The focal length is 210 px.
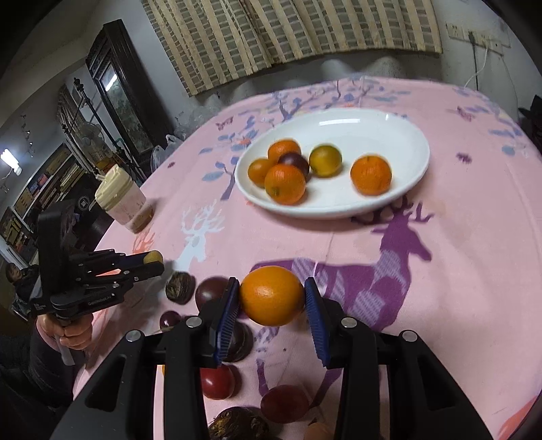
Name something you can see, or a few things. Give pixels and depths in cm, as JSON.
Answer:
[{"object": "white oval plate", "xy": [400, 139], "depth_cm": 22.4}]

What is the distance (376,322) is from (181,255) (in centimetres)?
23.3

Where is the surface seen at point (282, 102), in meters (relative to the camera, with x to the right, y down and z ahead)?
(0.028, -0.345, 0.485)

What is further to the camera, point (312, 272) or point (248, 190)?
point (248, 190)

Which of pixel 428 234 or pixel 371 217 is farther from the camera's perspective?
pixel 371 217

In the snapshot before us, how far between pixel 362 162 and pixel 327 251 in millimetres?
95

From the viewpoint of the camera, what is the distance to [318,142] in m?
0.298

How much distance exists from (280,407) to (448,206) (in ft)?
0.740

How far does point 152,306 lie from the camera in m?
0.213

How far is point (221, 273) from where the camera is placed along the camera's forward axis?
0.210 m

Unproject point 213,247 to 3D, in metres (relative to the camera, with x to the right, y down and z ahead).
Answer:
(-0.069, 0.020, 0.238)

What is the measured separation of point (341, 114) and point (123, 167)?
243.4cm

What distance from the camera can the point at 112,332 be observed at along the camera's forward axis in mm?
206

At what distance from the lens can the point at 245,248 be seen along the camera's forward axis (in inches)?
8.59

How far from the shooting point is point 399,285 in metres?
0.137

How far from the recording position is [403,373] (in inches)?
1.83

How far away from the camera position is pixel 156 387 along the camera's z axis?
139 mm

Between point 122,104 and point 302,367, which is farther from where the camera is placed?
point 122,104
